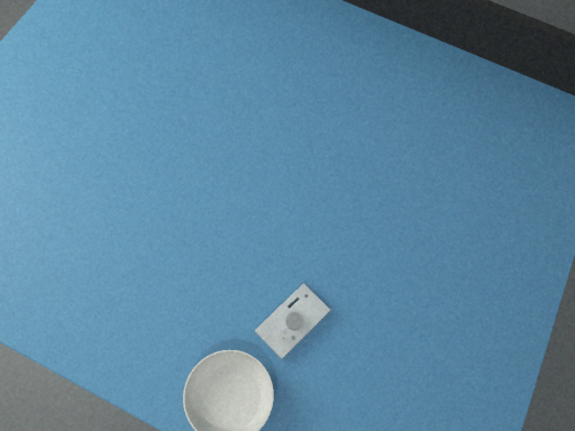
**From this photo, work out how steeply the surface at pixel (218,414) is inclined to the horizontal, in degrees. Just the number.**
0

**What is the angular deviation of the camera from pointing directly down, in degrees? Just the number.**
22

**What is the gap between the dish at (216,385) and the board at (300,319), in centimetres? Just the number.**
3.3

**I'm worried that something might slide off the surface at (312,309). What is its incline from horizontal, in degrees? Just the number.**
0

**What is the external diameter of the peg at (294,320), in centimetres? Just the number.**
2.8

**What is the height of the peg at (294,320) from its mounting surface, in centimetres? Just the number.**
0.7

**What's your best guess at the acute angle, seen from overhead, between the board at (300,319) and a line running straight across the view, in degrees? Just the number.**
45

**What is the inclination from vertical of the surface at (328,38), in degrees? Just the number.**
90

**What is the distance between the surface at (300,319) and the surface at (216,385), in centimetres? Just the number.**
16.4

